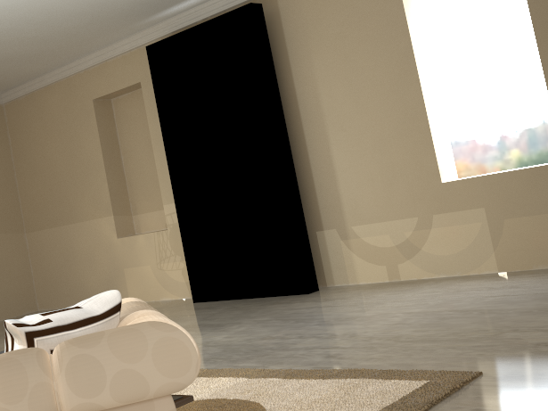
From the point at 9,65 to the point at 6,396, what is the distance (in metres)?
6.29

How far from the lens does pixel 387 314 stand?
4332 millimetres

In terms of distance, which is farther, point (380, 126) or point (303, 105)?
point (303, 105)

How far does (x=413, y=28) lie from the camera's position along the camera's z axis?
529 centimetres

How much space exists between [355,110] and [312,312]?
1.53 meters

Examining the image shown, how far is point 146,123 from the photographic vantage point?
7.24 m

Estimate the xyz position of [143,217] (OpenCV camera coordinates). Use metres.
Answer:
(-1.23, 0.12, 7.42)

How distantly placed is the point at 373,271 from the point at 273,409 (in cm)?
297

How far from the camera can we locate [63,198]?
779 centimetres

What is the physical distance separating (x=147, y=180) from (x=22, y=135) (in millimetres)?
1729

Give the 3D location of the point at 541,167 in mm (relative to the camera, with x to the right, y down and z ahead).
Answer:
(1579, -234, 4841)

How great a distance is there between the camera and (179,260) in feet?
22.5

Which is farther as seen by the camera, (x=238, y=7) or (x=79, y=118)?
(x=79, y=118)

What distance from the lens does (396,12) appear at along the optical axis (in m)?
5.27

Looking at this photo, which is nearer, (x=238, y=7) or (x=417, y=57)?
(x=417, y=57)

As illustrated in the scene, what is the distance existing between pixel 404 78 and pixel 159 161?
8.14 ft

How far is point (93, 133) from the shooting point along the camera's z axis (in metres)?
7.38

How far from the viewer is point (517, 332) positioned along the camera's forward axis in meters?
3.36

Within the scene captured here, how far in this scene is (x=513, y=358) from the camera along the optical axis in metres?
2.96

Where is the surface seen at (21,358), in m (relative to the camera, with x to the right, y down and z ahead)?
(-0.43, 0.26, 1.32)

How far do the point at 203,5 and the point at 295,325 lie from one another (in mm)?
2961

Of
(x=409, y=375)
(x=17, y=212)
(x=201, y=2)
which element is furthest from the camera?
(x=17, y=212)

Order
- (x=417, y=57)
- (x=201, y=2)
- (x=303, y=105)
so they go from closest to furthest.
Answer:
(x=417, y=57) → (x=303, y=105) → (x=201, y=2)
